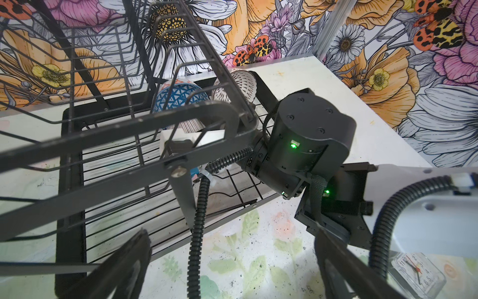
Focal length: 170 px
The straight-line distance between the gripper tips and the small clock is 389 mm.
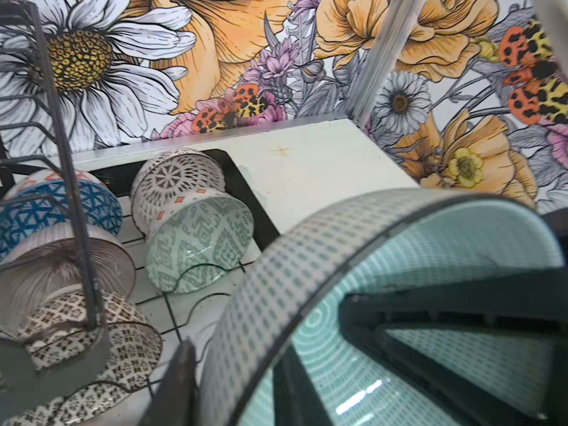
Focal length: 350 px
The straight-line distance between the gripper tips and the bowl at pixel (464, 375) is 86 mm.
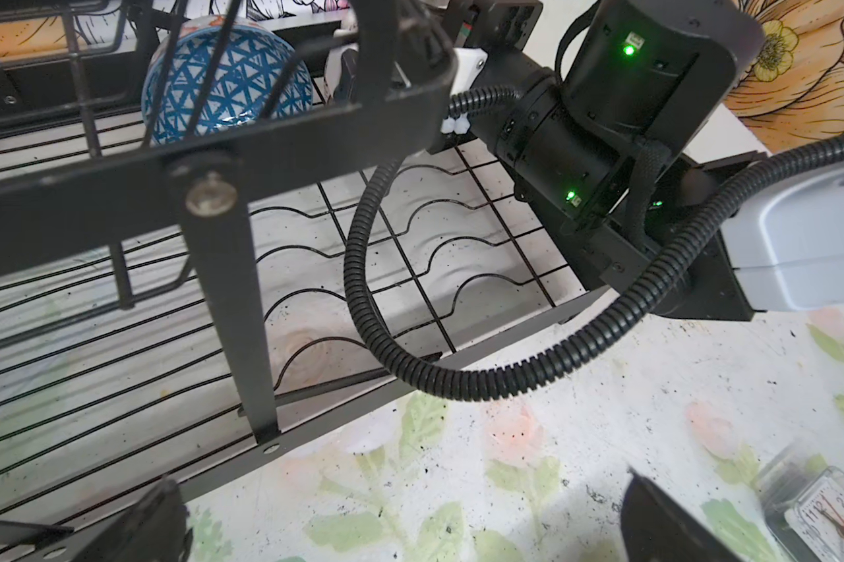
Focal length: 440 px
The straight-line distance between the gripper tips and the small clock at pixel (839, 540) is 363 mm.
